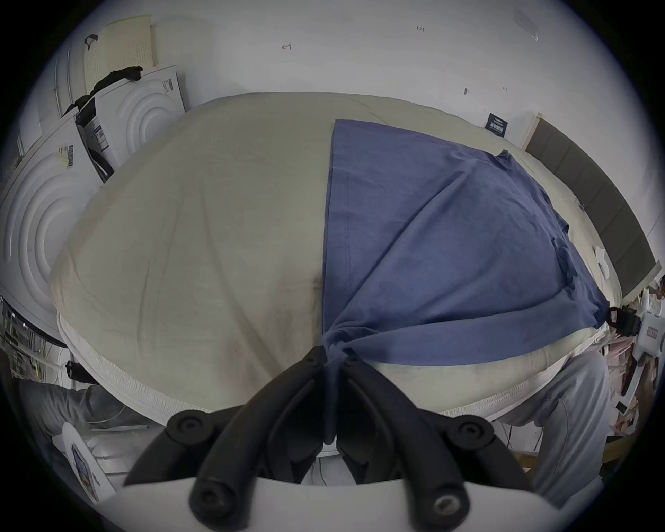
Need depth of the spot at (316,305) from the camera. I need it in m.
0.152 m.
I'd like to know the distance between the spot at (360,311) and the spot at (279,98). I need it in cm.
81.8 cm.
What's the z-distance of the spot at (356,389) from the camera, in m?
0.071 m.
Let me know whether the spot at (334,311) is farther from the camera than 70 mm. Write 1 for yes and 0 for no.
1
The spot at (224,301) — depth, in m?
0.148 m.
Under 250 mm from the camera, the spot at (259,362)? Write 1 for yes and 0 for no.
1
